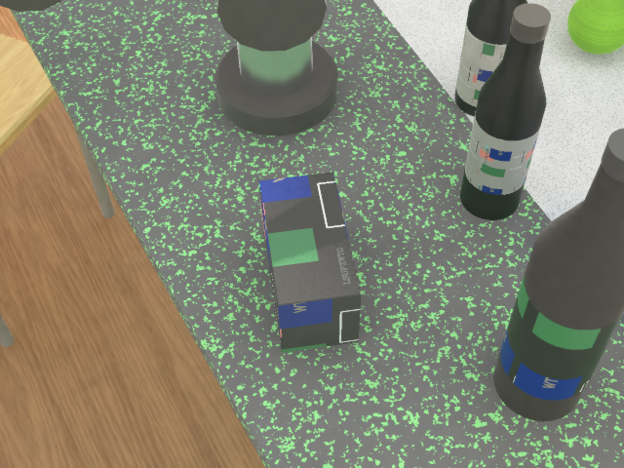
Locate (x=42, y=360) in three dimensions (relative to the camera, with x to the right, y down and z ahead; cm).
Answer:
(-56.1, 26.3, 182.2)

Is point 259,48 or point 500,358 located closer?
point 500,358

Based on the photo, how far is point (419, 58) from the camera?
1.019m

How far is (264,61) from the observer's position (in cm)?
89.7

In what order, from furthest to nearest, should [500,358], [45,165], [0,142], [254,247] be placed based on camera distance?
[45,165] > [0,142] > [254,247] > [500,358]

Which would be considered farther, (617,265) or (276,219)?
(276,219)

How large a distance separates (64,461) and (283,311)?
112.2 centimetres

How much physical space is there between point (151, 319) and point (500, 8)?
1221mm

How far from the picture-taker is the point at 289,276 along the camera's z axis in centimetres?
74.0

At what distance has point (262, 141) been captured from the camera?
0.942 metres

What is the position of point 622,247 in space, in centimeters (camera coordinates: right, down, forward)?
(20.4, 0.9, 57.5)

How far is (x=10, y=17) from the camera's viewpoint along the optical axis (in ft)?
8.180

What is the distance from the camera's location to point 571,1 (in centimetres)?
107.8

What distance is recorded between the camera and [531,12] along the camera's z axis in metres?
0.710

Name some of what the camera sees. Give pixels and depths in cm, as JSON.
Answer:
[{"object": "bottle", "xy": [507, 120], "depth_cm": 76.4}]

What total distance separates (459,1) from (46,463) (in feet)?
3.850

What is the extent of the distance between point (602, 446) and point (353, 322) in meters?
0.231

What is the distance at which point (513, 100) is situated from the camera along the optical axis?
753mm
